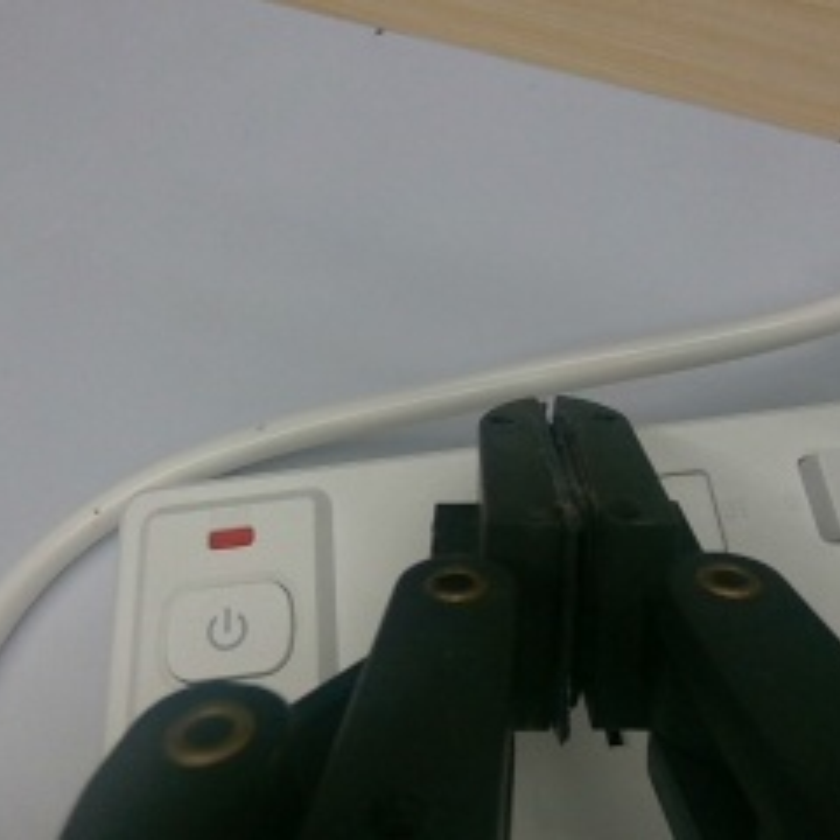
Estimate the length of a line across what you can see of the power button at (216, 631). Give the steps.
True size: about 1.8 cm
Edges: (164, 636), (293, 625)
Size in pixels = sqrt((293 - 164)^2 + (636 - 625)^2) = 129 px
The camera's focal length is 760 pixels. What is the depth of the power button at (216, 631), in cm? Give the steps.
Depth = focal length * true size / size in pixels = 760 * 1.8 / 129 = 10.6 cm
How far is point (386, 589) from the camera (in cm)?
11.2
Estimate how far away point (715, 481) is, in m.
0.117
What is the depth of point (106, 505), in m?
0.139
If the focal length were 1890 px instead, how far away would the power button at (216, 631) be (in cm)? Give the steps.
Depth = focal length * true size / size in pixels = 1890 * 1.8 / 129 = 26.4 cm
